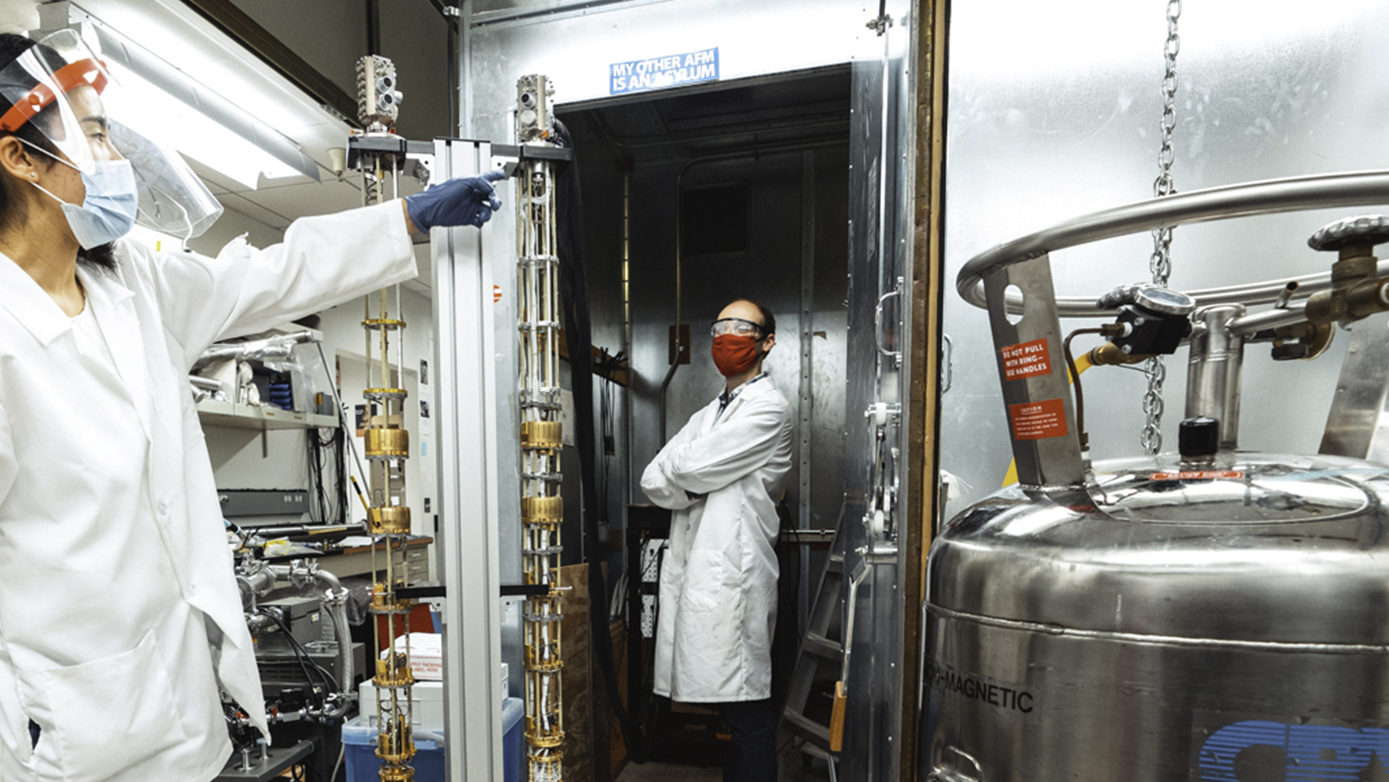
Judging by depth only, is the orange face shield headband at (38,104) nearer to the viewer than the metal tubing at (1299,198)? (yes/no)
No
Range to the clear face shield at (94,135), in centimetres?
97.9 centimetres
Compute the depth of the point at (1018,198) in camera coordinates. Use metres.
1.386 metres
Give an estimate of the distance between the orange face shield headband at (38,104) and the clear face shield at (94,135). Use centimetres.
7.1 centimetres
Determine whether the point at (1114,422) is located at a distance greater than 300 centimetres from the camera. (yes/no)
No
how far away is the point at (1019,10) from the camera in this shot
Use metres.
1.385 metres
